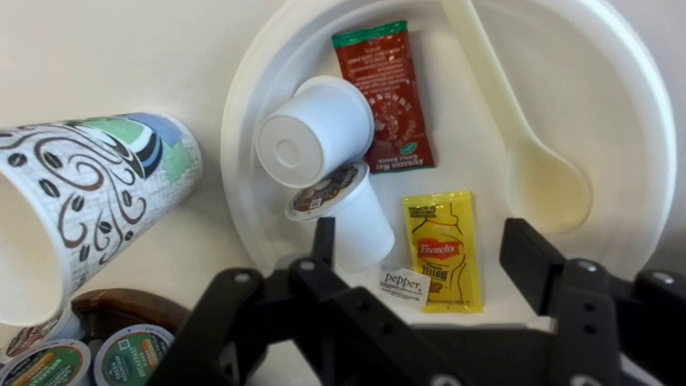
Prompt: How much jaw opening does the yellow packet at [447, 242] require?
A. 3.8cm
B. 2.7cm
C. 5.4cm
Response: A

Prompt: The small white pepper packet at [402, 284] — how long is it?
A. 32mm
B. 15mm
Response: A

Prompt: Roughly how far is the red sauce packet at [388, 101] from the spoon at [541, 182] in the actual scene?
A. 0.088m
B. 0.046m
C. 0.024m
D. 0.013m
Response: A

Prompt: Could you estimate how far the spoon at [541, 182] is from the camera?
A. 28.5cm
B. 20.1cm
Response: B

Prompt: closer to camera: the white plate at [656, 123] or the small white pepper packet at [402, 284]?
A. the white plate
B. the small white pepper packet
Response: A

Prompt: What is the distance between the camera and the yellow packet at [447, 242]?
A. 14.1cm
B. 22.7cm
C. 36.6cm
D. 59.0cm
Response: B

